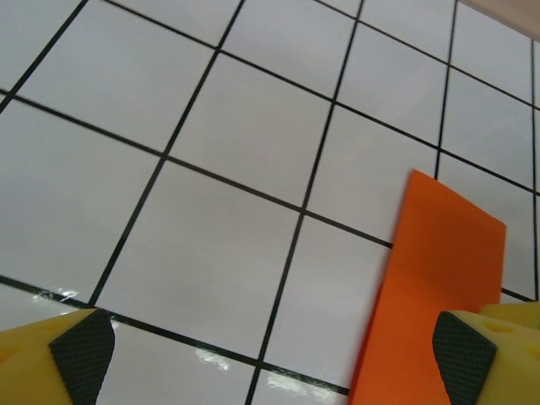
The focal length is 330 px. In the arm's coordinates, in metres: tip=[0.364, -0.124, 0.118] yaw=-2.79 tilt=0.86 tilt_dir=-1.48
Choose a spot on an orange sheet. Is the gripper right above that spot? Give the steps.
Orange sheet: at (445, 261)
Spot straight below the gripper: (217, 327)
Offset right in the picture ~ 0.165 m
Offset up in the picture ~ 0.046 m
Picture right, in the arm's axes = (cos(yaw), sin(yaw)) = (cos(-2.79), sin(-2.79)) = (-0.939, -0.344)
Picture up, in the arm's axes = (-sin(yaw), cos(yaw)) = (0.344, -0.939)
Move = offset right * picture right + offset up * picture up = 0.165 * (-0.939, -0.344) + 0.046 * (0.344, -0.939) = (-0.139, -0.100) m
Goal = tip + move = (0.364, -0.124) + (-0.139, -0.100) = (0.225, -0.224) m
Distance to move = sqrt((-0.139)**2 + (-0.100)**2) = 0.171 m
Lined up (within 0.02 m)? 0.171 >= 0.02, so no
